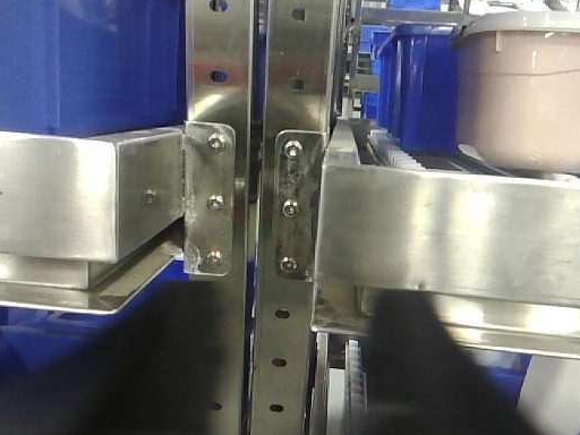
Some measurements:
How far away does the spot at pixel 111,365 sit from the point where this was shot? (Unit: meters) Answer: 0.081
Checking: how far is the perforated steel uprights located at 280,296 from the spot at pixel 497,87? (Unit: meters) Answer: 0.311
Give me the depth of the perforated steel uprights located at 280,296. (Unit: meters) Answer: 0.483
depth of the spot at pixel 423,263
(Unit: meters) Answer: 0.307
